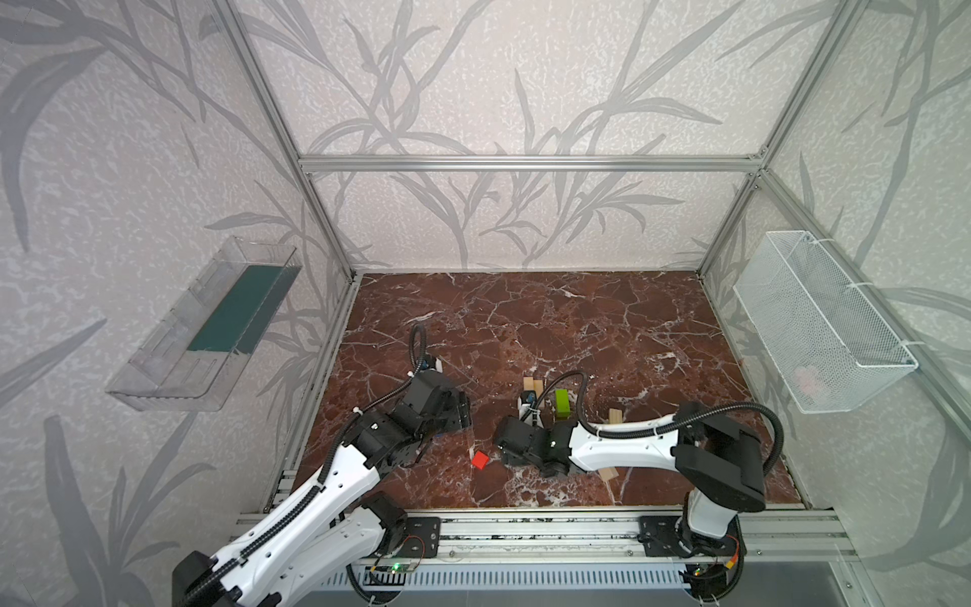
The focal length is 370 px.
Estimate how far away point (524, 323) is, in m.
1.106
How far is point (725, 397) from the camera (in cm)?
95.9
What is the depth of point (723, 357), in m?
1.036
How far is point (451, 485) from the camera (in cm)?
82.0
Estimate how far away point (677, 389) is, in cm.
97.1
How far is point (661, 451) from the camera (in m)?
0.480
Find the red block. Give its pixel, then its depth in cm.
(480, 459), 84.9 cm
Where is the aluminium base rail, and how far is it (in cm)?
(544, 537), 76.6 cm
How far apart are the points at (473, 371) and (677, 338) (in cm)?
59.1
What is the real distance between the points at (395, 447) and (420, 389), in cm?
9.2
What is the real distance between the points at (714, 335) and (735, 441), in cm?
68.2
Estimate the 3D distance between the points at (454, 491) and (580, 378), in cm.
41.6
